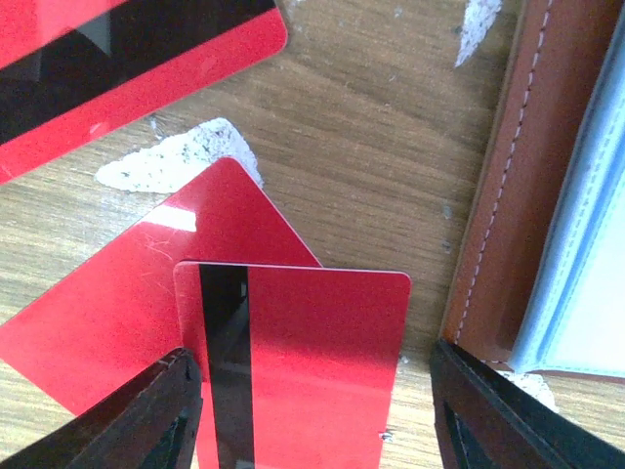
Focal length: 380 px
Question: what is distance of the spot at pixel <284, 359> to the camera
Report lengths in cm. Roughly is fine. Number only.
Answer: 10

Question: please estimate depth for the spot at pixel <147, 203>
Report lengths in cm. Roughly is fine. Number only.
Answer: 8

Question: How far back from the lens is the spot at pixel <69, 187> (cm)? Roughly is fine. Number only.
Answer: 8

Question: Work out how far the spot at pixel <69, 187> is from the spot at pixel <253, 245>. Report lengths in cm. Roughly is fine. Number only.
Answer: 4

